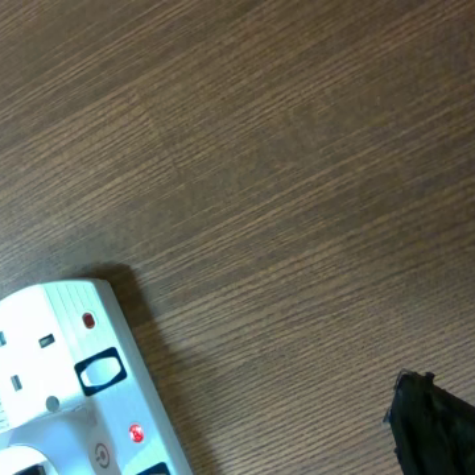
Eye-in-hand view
With 90 mm more along my pointing direction, would I still be short of the white adapter? (yes/no) no
Tell me the sideways distance I'd have to cover to line up with the white adapter. Use a full sentence. The TCP must translate sideways to align with the white adapter, by 39 mm left.
wrist view, how much up or down to line the jaws with the white adapter? Use a full sentence. To line the gripper up with the white adapter in its own frame, it must move 67 mm down.
